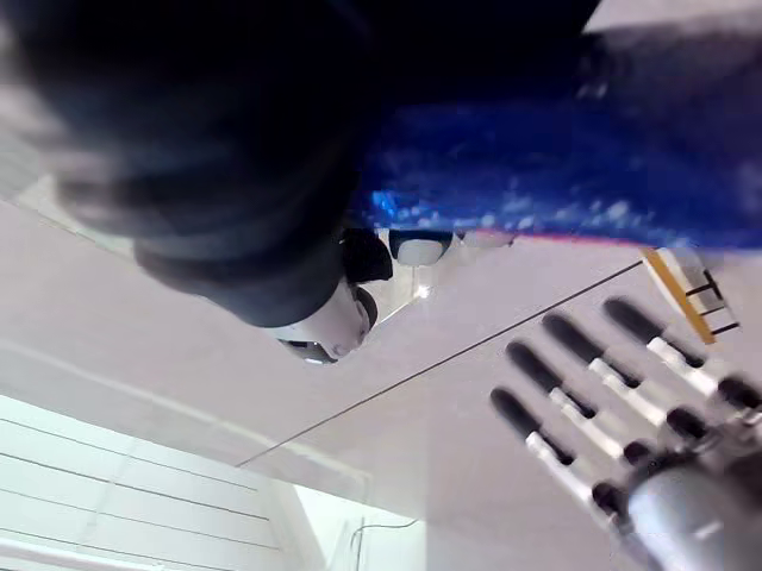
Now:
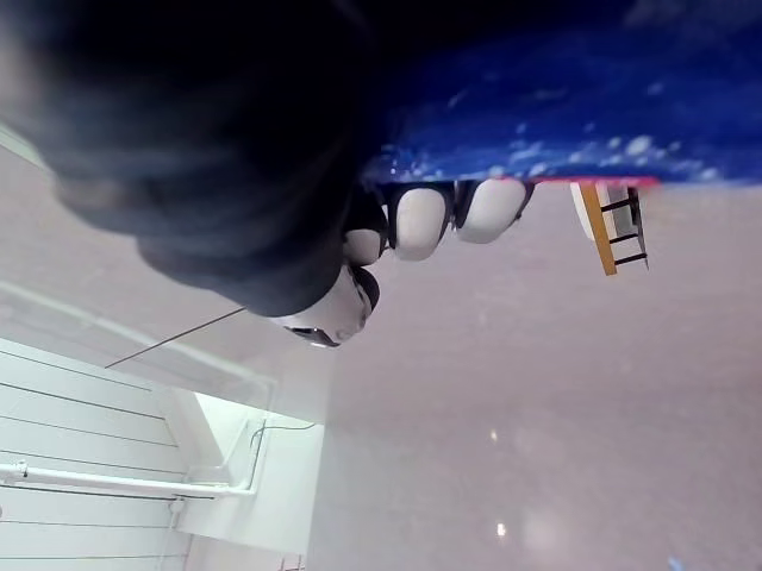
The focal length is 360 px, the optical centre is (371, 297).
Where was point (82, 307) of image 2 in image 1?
[235, 413]
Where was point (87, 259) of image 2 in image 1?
[250, 374]
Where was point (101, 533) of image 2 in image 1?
out of view
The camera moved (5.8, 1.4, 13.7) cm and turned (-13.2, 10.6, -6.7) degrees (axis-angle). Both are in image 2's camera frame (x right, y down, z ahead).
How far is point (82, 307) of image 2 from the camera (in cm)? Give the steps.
Same point in image 1: (235, 413)
Lens distortion: small
Without the rotation = (235, 413) rotated by (13.2, -10.6, 6.7) degrees = (151, 312)
Disparity in x = 151 − 82 = 69 px
Pixels from centre = 151 − 371 = -220 px
Depth = (focal length × move right − pixels from centre × move ahead) ÷ disparity = (360 × 5.8 − (-220) × 13.7) ÷ 69 = (2088 − (-3014)) ÷ 69 = 5102 ÷ 69 = 73.9 cm
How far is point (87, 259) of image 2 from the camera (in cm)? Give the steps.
Same point in image 1: (250, 374)
Lens distortion: small
Without the rotation = (250, 374) rotated by (13.2, -10.6, 6.7) degrees = (169, 273)
Disparity in x = 169 − 87 = 82 px
Pixels from centre = 169 − 371 = -202 px
Depth = (focal length × move right − pixels from centre × move ahead) ÷ disparity = (360 × 5.8 − (-202) × 13.7) ÷ 82 = (2088 − (-2767.4)) ÷ 82 = 4855.4 ÷ 82 = 59.2 cm
